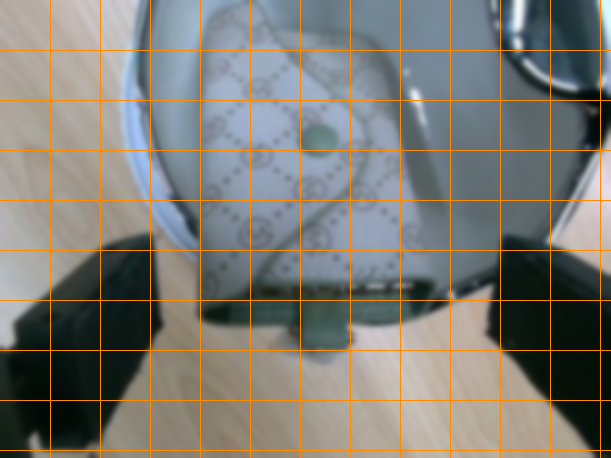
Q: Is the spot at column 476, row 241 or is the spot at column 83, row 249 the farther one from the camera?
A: the spot at column 83, row 249
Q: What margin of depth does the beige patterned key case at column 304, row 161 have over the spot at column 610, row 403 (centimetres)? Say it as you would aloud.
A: five centimetres
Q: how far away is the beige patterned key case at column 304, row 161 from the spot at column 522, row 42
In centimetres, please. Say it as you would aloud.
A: six centimetres
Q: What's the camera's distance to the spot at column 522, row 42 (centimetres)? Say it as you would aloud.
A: nine centimetres
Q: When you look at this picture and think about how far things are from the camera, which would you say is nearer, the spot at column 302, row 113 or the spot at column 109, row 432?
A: the spot at column 302, row 113
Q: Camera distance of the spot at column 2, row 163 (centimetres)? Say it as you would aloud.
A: seventeen centimetres
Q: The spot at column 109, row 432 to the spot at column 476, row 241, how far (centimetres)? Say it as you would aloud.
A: nineteen centimetres
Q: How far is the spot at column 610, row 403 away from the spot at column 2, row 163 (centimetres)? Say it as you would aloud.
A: twenty-one centimetres
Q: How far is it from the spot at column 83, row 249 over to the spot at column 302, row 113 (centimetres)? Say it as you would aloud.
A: twelve centimetres
